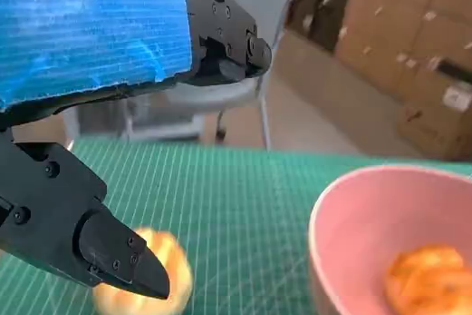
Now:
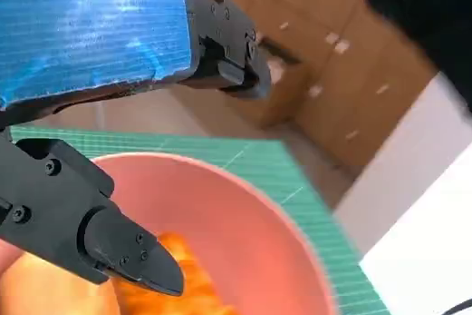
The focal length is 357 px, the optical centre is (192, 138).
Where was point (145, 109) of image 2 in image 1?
[306, 143]
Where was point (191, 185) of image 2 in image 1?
[447, 199]
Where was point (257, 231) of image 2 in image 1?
out of view
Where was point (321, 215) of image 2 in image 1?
out of view
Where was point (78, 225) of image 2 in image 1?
on the gripper
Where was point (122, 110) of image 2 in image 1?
[284, 143]
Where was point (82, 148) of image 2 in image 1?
[303, 168]
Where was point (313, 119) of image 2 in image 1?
out of view
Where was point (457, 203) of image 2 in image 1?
out of view
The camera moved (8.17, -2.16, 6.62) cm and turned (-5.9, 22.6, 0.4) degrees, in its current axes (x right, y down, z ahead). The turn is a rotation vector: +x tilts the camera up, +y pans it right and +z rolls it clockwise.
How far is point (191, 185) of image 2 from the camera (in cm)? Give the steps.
Match in image 1: (447, 199)
Lens distortion: small
Without the rotation = (447, 199) rotated by (5.9, -22.6, -0.4) degrees = (273, 153)
Parallax in x = 273 - 191 = 82 px
Pixels from centre = 273 - 192 = 81 px
Depth = (focal length * move right - pixels from centre * move ahead) / parallax = (357 * 8.17 - 81 * 6.62) / 82 = (2916.69 - 536.22) / 82 = 2380.47 / 82 = 29.0 cm
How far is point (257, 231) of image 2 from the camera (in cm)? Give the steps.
Match in image 1: out of view, so can't triangulate
Depth: about 26.9 cm
